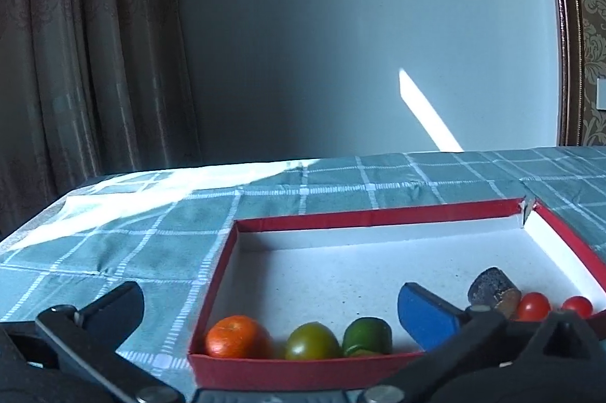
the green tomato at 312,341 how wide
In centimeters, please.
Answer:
3.0
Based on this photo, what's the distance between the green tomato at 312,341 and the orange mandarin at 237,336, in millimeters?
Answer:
45
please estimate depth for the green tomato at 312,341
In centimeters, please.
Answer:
21.7
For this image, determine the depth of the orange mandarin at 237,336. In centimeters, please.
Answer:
22.2
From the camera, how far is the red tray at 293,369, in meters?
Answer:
0.203
